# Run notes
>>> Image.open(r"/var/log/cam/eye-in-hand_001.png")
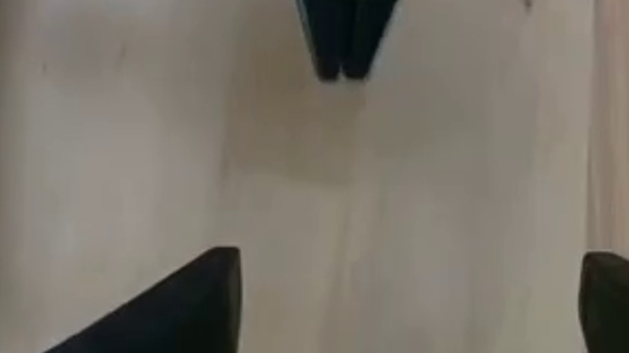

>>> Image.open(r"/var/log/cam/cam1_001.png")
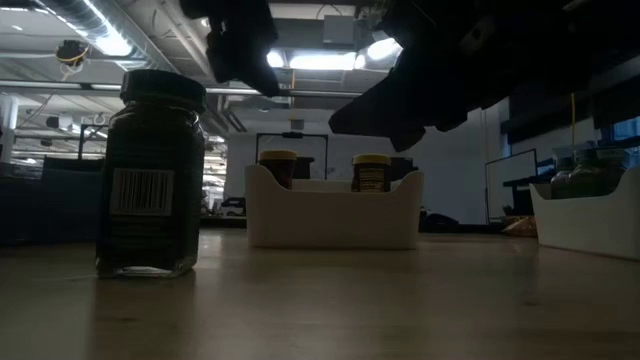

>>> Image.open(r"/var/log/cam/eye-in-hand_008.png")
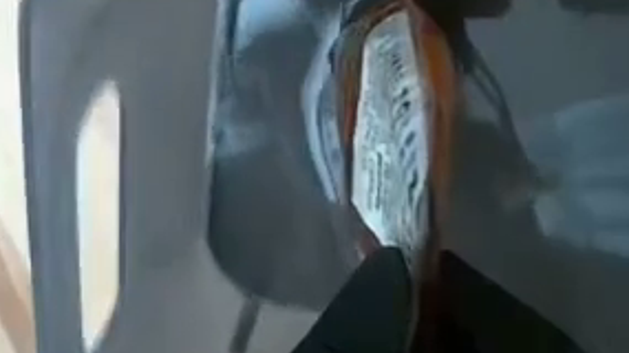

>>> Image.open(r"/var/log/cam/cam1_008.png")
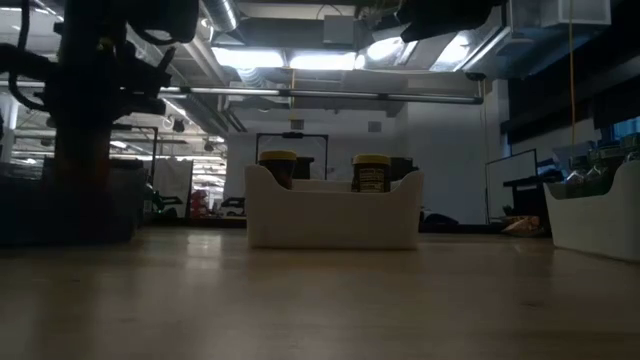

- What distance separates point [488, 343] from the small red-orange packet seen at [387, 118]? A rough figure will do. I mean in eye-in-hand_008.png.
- I get 47 mm.
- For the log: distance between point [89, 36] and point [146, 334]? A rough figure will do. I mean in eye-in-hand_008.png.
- It's about 98 mm.
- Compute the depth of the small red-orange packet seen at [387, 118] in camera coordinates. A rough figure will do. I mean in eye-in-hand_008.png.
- It's roughly 112 mm from the lens.
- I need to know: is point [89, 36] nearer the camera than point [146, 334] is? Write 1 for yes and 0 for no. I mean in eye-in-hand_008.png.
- 1
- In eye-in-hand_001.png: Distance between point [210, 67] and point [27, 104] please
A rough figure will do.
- About 61 mm.
